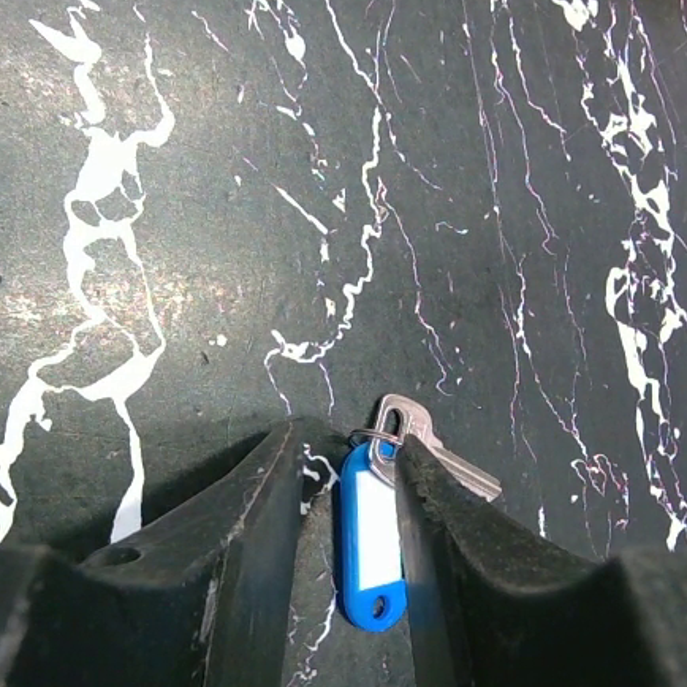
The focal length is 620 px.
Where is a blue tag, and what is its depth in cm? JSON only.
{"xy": [372, 586], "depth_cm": 15.7}
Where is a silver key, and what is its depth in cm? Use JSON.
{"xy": [415, 420], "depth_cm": 17.2}
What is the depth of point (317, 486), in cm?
15.6
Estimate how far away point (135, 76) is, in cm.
13.8
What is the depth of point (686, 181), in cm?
27.3
